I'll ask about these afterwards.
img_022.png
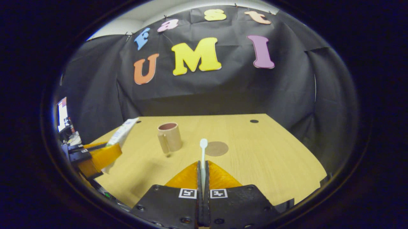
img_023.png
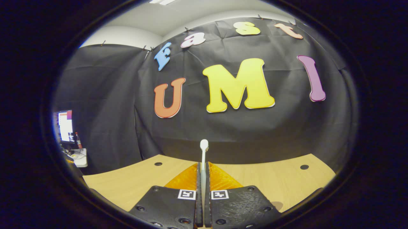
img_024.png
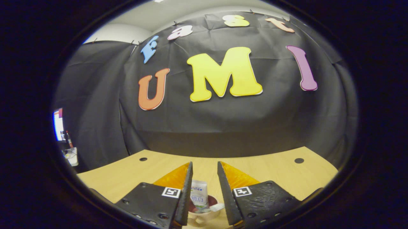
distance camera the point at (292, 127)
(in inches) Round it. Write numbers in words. Fourteen inches
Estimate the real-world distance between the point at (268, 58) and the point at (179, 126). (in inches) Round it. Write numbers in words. Twenty-six inches
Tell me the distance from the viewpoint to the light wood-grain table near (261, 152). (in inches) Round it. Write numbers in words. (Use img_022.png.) Eleven inches
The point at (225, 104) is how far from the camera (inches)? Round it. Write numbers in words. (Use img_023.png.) Twenty-one inches
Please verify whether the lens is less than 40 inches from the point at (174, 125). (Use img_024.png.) Yep
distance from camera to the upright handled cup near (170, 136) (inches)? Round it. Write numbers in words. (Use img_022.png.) Thirteen inches
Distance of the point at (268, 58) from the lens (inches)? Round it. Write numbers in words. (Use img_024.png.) Fourteen inches
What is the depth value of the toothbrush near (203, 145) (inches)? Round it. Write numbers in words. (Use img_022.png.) Seven inches
